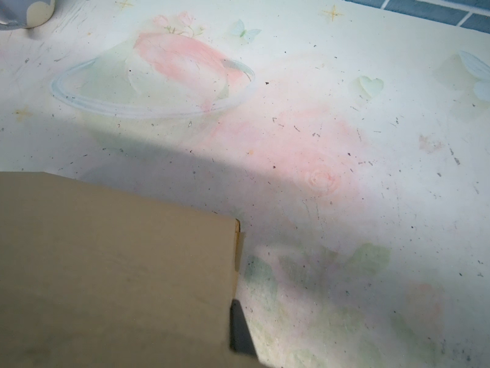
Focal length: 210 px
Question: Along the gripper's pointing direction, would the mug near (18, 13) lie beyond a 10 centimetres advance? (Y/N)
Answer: Y

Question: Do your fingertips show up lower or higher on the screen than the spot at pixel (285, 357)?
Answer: higher

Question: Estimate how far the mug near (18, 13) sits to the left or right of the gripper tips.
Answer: left by 28 centimetres

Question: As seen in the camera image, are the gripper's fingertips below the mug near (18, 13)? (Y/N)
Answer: Y

